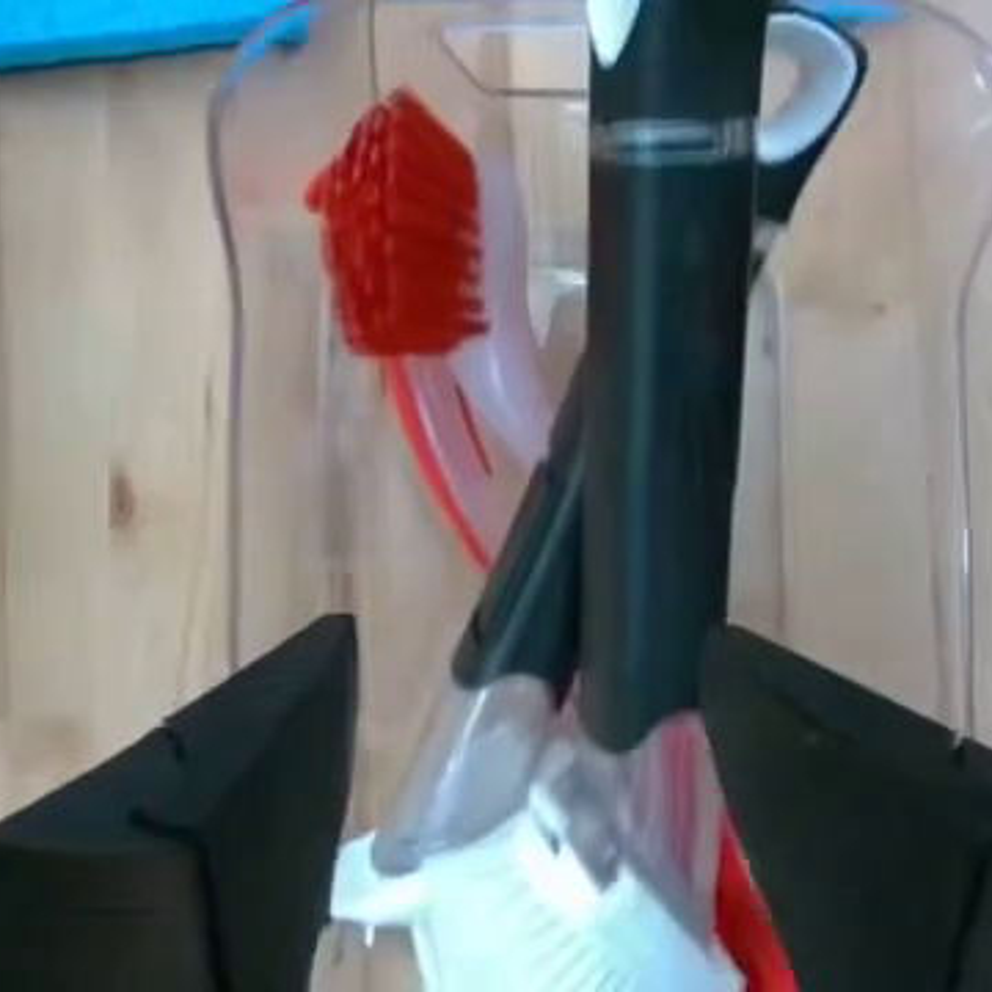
Reading the photo as a north-up map, which of the bright-blue sponge at pixel column 9, row 42 or the red brush at pixel column 395, row 191 would you reach first when walking in from its northern edge?
Answer: the bright-blue sponge
Could the gripper sweep through the whole right half of the photo and hit the bright-blue sponge at pixel column 9, row 42?
Answer: no
Would a rightward swipe starting at the red brush at pixel column 395, row 191, as seen by the camera, head toward the bright-blue sponge at pixel column 9, row 42?
Answer: no
